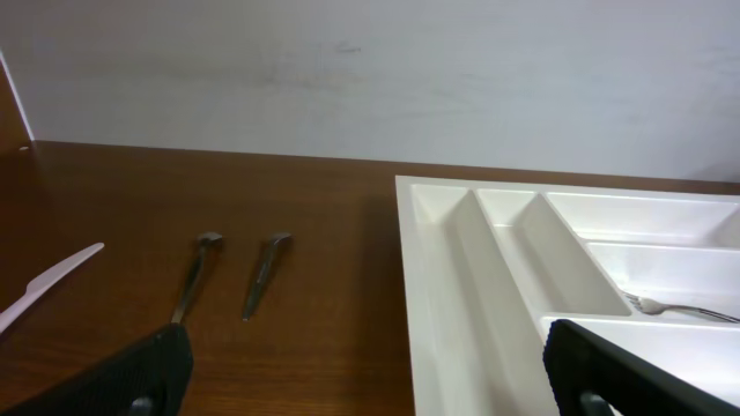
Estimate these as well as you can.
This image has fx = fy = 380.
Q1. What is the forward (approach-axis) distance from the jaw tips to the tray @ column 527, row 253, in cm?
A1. 29.2

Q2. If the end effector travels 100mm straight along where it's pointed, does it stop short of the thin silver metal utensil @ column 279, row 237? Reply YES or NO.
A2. YES

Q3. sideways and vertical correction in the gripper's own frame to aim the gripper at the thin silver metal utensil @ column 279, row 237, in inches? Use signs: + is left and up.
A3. (4.1, -5.5)

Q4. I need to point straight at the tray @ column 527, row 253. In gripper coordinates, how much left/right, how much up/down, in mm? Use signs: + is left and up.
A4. (-178, -162)

